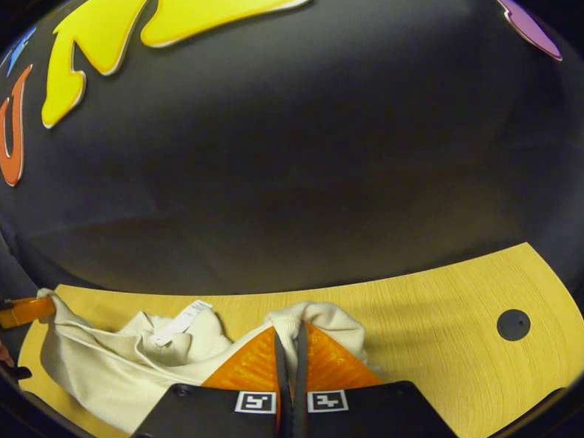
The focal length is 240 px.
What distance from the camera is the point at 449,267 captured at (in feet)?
0.893

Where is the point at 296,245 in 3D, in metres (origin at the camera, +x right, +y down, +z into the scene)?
(0.004, 0.033, 0.256)

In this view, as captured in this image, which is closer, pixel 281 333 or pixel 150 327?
pixel 281 333

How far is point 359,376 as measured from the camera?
0.076 m

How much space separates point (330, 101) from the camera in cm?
16.4

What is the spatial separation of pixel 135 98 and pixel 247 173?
14.6 cm

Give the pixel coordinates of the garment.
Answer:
(111, 378)

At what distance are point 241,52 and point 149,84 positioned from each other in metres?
0.092

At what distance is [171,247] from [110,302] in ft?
0.936

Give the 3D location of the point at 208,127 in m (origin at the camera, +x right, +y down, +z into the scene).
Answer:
(-0.071, -0.089, 0.182)

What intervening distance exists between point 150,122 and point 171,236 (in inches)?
5.99

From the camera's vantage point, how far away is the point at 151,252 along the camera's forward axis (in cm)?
28.3

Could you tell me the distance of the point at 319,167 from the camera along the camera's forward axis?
0.654 ft

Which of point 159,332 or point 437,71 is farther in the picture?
point 159,332

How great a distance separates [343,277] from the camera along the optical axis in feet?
0.941

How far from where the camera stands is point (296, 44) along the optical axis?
0.135m

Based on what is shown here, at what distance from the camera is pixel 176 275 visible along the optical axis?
0.307 meters

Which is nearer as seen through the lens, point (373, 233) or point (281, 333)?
point (281, 333)
